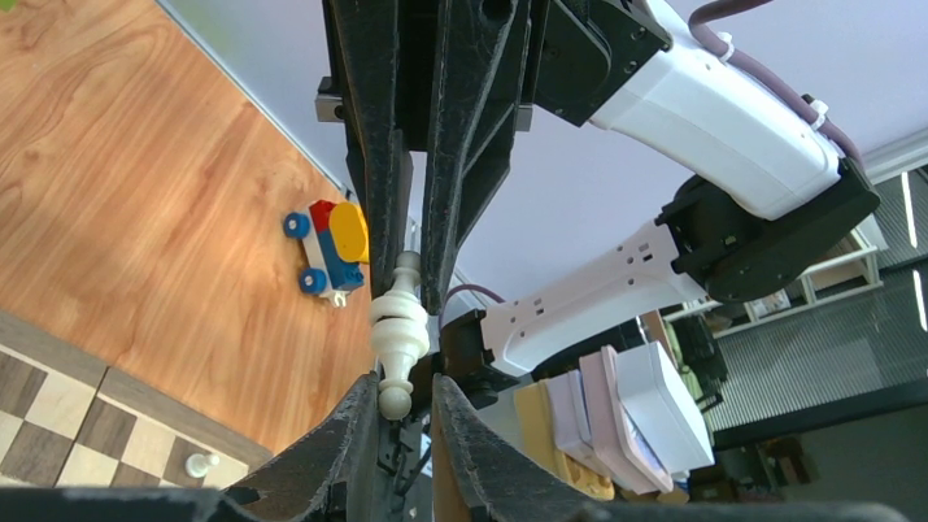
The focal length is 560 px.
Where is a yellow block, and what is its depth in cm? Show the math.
Location: (348, 220)
Endpoints: (348, 203), (348, 261)
Span in the image = 261 − 203 = 58 px
Actual span ≈ 6.2 cm
Depth = focal length × actual span / span in the image = 560 × 6.2 / 58 = 59.9 cm
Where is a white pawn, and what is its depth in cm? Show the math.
Location: (397, 314)
Endpoints: (396, 263), (404, 416)
Span in the image = √((404 − 396)² + (416 − 263)²) = 153 px
Actual span ≈ 4.2 cm
Depth = focal length × actual span / span in the image = 560 × 4.2 / 153 = 15.4 cm
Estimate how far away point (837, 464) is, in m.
3.285
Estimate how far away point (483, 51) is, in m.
0.147
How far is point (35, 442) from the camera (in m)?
0.304
